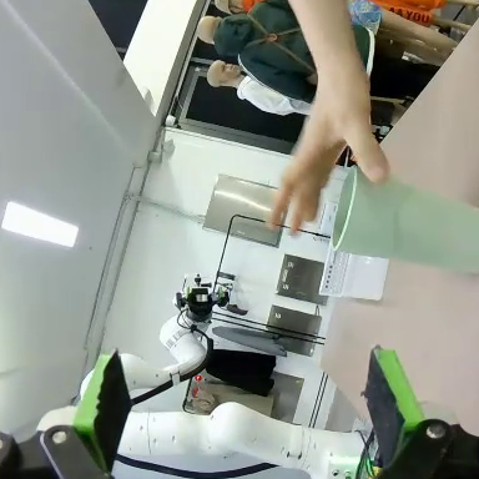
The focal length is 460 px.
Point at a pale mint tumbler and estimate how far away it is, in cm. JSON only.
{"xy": [392, 220], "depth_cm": 40.4}
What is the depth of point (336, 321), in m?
1.113
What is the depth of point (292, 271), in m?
4.201
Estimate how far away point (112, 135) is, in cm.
339.1
